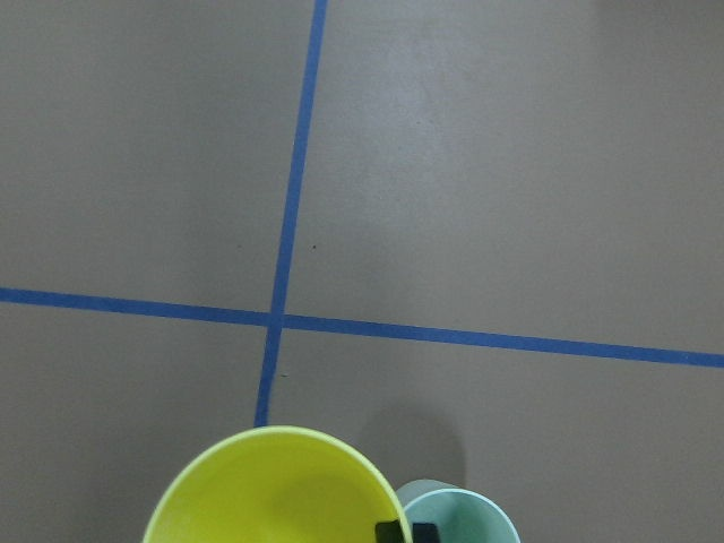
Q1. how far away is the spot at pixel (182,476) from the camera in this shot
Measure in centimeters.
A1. 18.1 cm

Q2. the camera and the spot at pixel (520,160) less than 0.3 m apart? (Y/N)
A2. N

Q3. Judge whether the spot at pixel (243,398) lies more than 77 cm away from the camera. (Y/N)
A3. N

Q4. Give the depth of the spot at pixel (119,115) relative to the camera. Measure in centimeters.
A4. 39.3 cm

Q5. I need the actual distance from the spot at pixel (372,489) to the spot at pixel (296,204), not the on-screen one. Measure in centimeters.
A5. 25.0 cm

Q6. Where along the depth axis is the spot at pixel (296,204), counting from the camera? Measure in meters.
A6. 0.392 m

